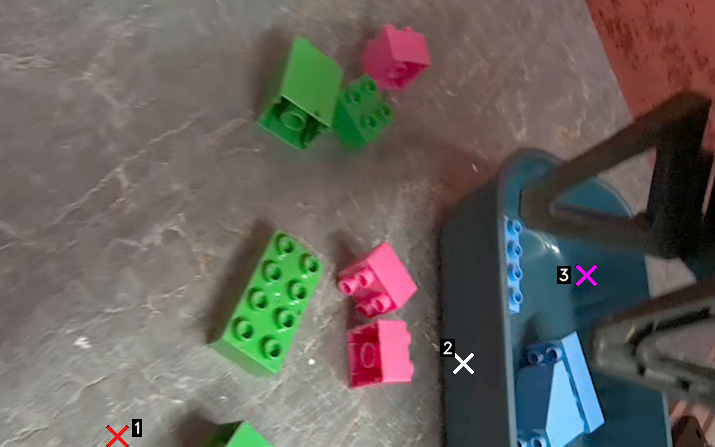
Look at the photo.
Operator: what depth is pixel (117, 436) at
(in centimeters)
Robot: 23.1
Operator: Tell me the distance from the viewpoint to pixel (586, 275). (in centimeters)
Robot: 43.1
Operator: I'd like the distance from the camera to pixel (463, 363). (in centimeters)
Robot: 32.1
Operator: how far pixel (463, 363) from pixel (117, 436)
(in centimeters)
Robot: 19.0
